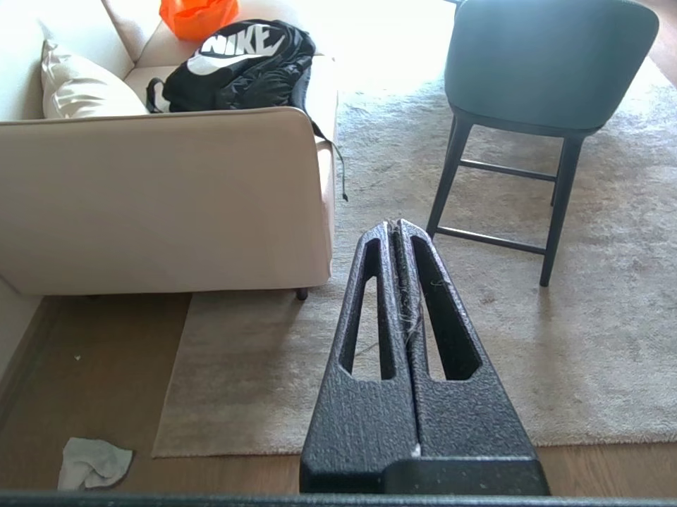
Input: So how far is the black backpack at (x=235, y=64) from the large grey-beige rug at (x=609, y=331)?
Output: 126.8 centimeters
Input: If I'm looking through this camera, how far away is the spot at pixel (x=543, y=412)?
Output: 110.1 centimeters
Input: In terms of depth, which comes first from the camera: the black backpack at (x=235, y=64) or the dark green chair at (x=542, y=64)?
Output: the dark green chair
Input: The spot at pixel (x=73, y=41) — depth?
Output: 123.8 centimeters
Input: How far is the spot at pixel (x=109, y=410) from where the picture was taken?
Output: 119.4 centimeters
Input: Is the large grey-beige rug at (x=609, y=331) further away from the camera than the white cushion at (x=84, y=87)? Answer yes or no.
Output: yes
